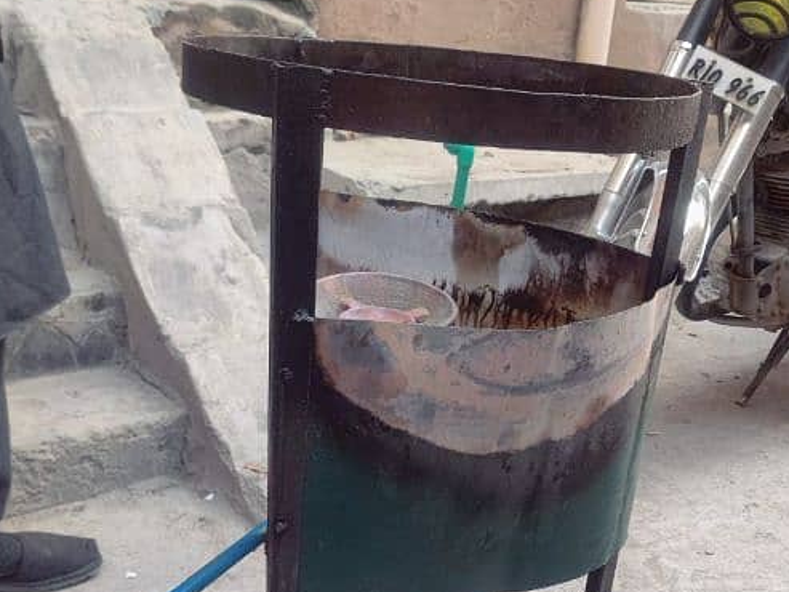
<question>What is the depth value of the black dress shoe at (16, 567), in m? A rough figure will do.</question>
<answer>1.79 m</answer>
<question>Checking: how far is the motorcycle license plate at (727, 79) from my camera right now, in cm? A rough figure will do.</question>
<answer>204 cm</answer>
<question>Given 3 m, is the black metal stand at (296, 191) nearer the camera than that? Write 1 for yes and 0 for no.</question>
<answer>1</answer>
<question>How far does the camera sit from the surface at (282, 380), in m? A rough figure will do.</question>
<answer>1.08 m</answer>
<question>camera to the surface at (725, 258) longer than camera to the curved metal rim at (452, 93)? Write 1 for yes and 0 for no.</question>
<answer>1</answer>
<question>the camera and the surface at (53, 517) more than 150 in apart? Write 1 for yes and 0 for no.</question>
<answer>0</answer>
